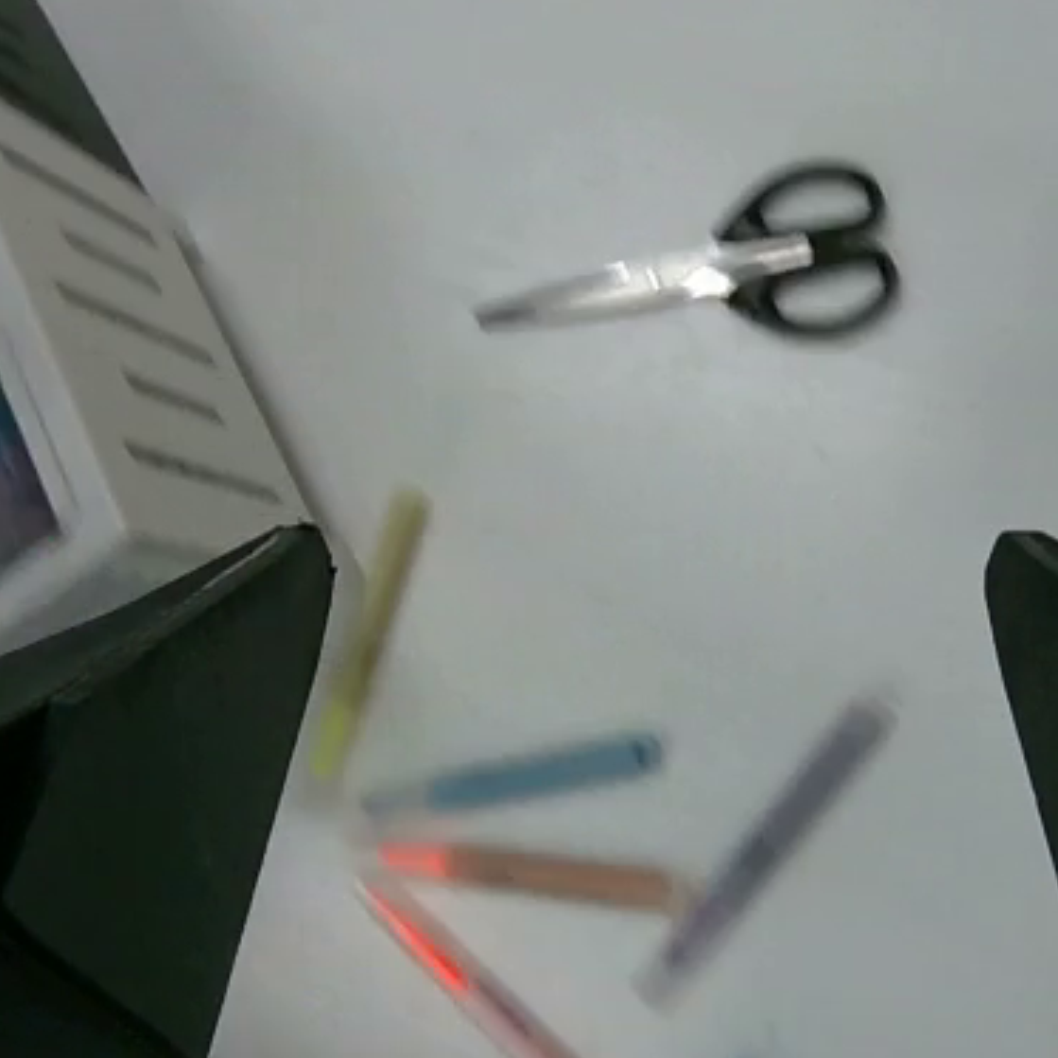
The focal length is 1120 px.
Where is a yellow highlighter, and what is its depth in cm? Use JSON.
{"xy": [387, 577], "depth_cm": 40.9}
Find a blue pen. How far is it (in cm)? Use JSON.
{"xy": [625, 755], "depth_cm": 37.0}
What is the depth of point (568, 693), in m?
0.383
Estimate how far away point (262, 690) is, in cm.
12.7
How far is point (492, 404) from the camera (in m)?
0.420
